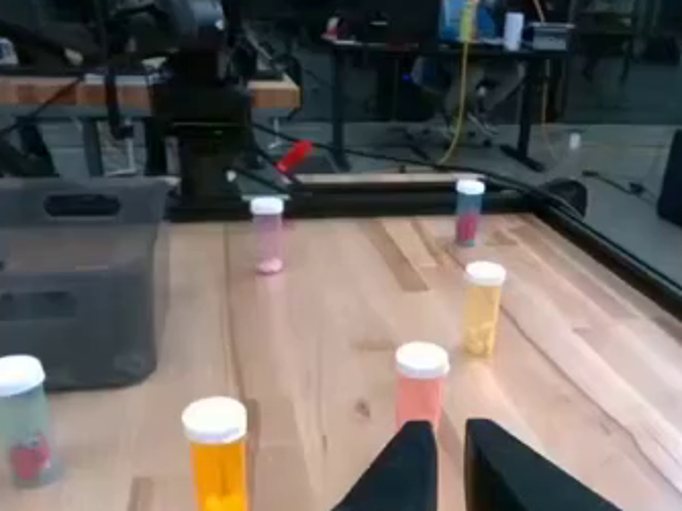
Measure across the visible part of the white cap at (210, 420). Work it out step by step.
Physical size: about 2.6 cm
Edge pixels: (182, 420), (246, 420)
Size in pixels = 246 - 182 = 64 px
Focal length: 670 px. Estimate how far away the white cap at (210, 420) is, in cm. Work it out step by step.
Distance from the camera = focal length * physical size / size in pixels = 670 * 2.6 / 64 = 27.2 cm
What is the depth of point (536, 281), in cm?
59.8
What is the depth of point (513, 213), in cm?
77.4
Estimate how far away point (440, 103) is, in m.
4.89
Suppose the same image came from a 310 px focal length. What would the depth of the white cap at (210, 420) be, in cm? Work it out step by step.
Distance from the camera = focal length * physical size / size in pixels = 310 * 2.6 / 64 = 12.6 cm
